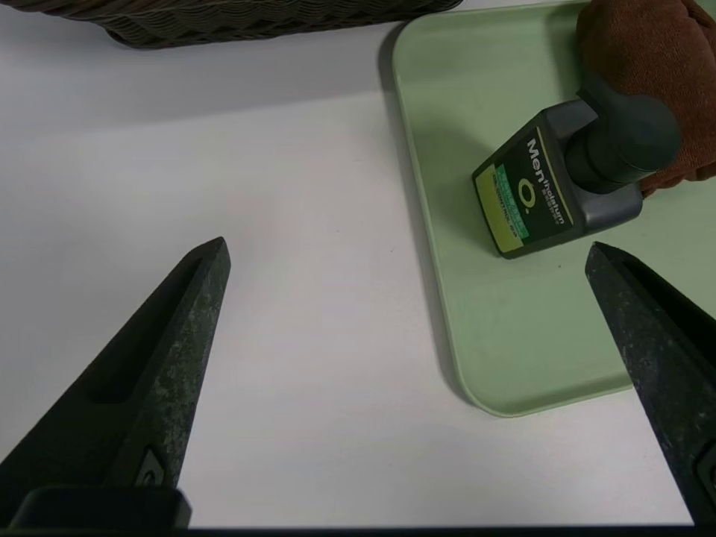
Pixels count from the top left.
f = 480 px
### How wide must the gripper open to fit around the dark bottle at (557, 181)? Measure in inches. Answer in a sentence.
The span of the dark bottle at (557, 181) from edge to edge is 2.5 in.

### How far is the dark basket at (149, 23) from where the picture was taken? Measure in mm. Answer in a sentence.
The estimated depth of the dark basket at (149, 23) from the camera is 259 mm.

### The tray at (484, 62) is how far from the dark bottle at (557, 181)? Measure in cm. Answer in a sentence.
Between the dark bottle at (557, 181) and the tray at (484, 62), the distance is 15.2 cm.

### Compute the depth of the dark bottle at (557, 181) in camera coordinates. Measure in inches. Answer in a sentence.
The dark bottle at (557, 181) has a depth from the camera of 8.9 in.

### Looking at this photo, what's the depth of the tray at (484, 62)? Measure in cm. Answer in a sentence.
From where the picture was taken, the tray at (484, 62) is about 33.5 cm away.

